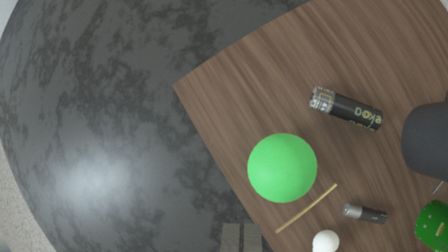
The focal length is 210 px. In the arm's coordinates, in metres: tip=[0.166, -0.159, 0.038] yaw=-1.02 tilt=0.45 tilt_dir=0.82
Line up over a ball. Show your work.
Ball: at (282, 167)
Going straight down, the gripper lands at: (252, 195)
Error right in the image ≈ 0.025 m
Error up in the image ≈ 0.040 m
Image right, in the arm's axes = (cos(yaw), sin(yaw)) = (cos(-1.02), sin(-1.02)) = (0.523, -0.852)
Image up, in the arm's axes = (-sin(yaw), cos(yaw)) = (0.852, 0.523)
Move = error right × image right + error up × image up = 0.025 × (0.523, -0.852) + 0.040 × (0.852, 0.523) = (0.047, 0.000) m
Target = tip + move = (0.166, -0.159) + (0.047, 0.000) = (0.213, -0.159) m
Distance to move = √(0.047² + 0.000²) = 0.047 m
Lined up already (within 0.02 m)? 0.047 ≥ 0.02, so no
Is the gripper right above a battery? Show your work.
Battery: at (364, 213)
Going straight down, the gripper lands at: (252, 195)
Error right in the image ≈ 0.113 m
Error up in the image ≈ -0.015 m
Image right, in the arm's axes = (cos(yaw), sin(yaw)) = (cos(-1.02), sin(-1.02)) = (0.523, -0.852)
Image up, in the arm's axes = (-sin(yaw), cos(yaw)) = (0.852, 0.523)
Move = error right × image right + error up × image up = 0.113 × (0.523, -0.852) + (-0.015) × (0.852, 0.523) = (0.046, -0.104) m
Target = tip + move = (0.166, -0.159) + (0.046, -0.104) = (0.212, -0.263) m
Distance to move = √(0.046² + (-0.104)²) = 0.114 m
Lined up (within 0.02 m)? 0.114 ≥ 0.02, so no
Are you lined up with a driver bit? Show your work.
Driver bit: at (307, 208)
Going straight down, the gripper lands at: (252, 195)
Error right in the image ≈ 0.054 m
Error up in the image ≈ -0.011 m
Image right, in the arm's axes = (cos(yaw), sin(yaw)) = (cos(-1.02), sin(-1.02)) = (0.523, -0.852)
Image up, in the arm's axes = (-sin(yaw), cos(yaw)) = (0.852, 0.523)
Move = error right × image right + error up × image up = 0.054 × (0.523, -0.852) + (-0.011) × (0.852, 0.523) = (0.019, -0.052) m
Target = tip + move = (0.166, -0.159) + (0.019, -0.052) = (0.185, -0.211) m
Distance to move = √(0.019² + (-0.052)²) = 0.055 m
Lined up (within 0.02 m)? 0.055 ≥ 0.02, so no
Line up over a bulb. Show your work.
Bulb: at (323, 247)
Going straight down, the gripper lands at: (252, 195)
Error right in the image ≈ 0.071 m
Error up in the image ≈ -0.043 m
Image right, in the arm's axes = (cos(yaw), sin(yaw)) = (cos(-1.02), sin(-1.02)) = (0.523, -0.852)
Image up, in the arm's axes = (-sin(yaw), cos(yaw)) = (0.852, 0.523)
Move = error right × image right + error up × image up = 0.071 × (0.523, -0.852) + (-0.043) × (0.852, 0.523) = (0.000, -0.083) m
Target = tip + move = (0.166, -0.159) + (0.000, -0.083) = (0.166, -0.242) m
Distance to move = √(0.000² + (-0.083)²) = 0.083 m
Lined up already (within 0.02 m)? 0.083 ≥ 0.02, so no
